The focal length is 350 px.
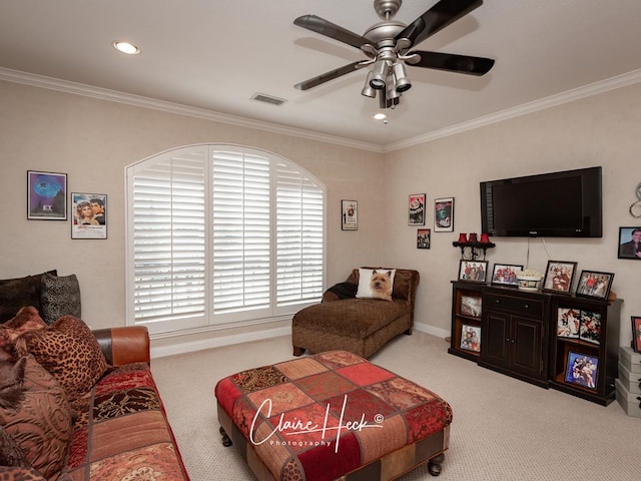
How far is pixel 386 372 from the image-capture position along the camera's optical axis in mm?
2254

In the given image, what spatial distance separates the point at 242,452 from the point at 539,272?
3246mm

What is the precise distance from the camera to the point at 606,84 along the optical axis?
3021 millimetres

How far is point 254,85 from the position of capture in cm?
318

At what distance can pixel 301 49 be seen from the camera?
2525mm

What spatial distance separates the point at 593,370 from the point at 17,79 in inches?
212

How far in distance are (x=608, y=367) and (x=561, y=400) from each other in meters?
0.47

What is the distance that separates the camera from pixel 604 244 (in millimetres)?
3086

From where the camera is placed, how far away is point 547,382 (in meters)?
3.03

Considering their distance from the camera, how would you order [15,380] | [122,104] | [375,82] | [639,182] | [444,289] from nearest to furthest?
[15,380], [375,82], [639,182], [122,104], [444,289]

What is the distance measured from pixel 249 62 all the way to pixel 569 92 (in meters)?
2.93

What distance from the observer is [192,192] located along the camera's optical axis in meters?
3.79

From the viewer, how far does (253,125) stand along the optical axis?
4.20 metres

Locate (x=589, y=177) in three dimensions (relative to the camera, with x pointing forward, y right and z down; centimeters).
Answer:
(307, 238, -55)

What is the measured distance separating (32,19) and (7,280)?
1.90 m

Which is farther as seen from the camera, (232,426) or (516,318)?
(516,318)

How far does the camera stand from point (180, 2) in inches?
79.7

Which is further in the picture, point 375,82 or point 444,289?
point 444,289

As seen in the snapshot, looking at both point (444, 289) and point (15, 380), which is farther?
point (444, 289)

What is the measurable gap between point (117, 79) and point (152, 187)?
1.02 m

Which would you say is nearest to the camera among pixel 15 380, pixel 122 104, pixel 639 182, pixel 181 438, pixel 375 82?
pixel 15 380

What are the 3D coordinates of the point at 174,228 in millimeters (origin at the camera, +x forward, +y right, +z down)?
(3701, -1559, -123)

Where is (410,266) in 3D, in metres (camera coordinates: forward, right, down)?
(4.96, 1.28, 0.37)
